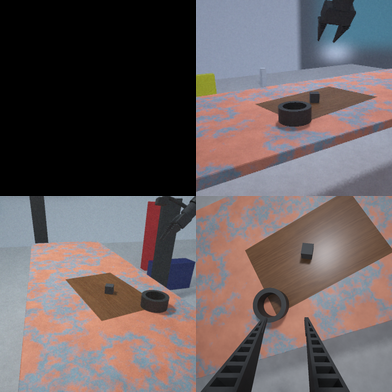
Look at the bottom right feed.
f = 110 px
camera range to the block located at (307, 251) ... 343 mm.
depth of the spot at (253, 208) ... 431 mm.
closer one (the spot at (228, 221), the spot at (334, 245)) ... The spot at (334, 245).
